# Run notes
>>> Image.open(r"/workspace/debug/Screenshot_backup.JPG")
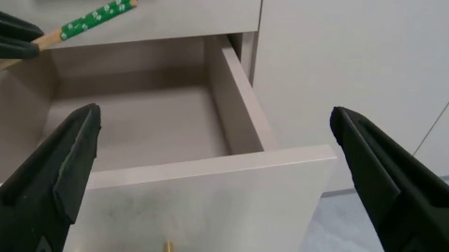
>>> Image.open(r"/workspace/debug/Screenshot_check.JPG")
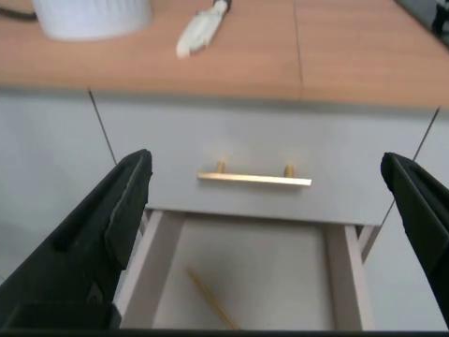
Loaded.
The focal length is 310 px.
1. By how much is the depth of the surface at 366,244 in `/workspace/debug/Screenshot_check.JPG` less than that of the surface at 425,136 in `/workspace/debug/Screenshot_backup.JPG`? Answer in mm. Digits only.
175
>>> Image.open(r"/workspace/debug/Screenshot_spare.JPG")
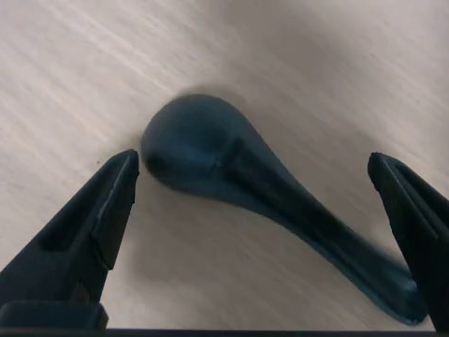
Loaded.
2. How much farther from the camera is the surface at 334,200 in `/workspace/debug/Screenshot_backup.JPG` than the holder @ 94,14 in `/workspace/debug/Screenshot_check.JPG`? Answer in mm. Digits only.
411
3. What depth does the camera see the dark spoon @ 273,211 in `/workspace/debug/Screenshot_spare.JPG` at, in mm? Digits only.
136
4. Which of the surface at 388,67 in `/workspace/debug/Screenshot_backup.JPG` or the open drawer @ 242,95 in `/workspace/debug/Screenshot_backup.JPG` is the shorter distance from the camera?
open drawer @ 242,95 in `/workspace/debug/Screenshot_backup.JPG`
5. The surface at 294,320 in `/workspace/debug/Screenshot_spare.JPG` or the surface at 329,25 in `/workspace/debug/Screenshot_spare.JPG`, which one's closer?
surface at 294,320 in `/workspace/debug/Screenshot_spare.JPG`
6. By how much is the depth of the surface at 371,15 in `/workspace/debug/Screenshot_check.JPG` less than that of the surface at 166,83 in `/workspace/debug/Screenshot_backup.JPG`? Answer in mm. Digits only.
97
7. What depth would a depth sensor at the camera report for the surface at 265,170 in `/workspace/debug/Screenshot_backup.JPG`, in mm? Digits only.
252
